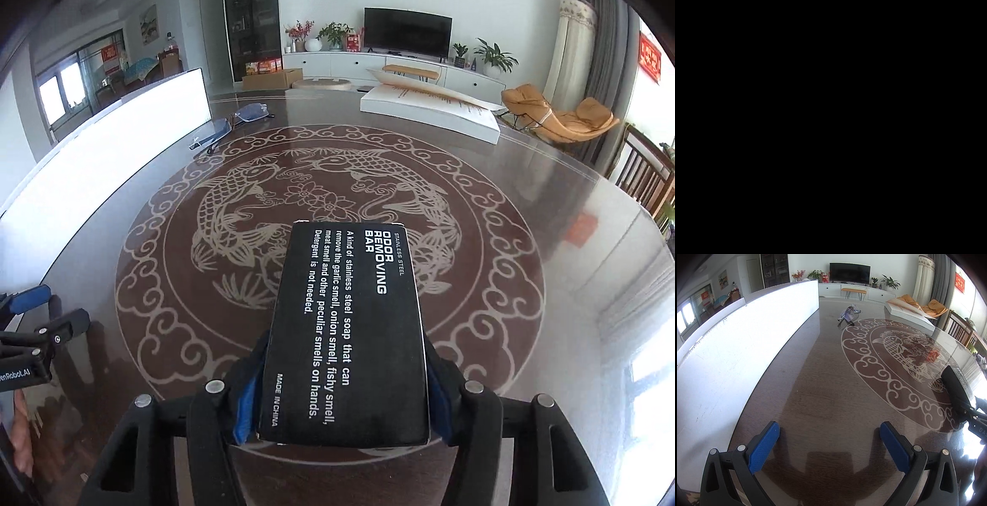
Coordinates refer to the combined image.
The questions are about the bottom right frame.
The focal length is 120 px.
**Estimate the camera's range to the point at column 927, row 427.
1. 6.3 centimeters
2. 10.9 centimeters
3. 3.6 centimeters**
2

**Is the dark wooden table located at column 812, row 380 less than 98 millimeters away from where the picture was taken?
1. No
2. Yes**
1

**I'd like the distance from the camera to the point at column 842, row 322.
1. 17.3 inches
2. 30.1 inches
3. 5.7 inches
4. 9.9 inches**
4

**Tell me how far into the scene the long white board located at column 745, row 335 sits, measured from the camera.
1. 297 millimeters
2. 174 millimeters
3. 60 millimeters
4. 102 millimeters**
4

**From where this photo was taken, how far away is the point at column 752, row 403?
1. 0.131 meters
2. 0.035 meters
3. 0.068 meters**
1

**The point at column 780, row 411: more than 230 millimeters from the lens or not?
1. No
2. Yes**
1

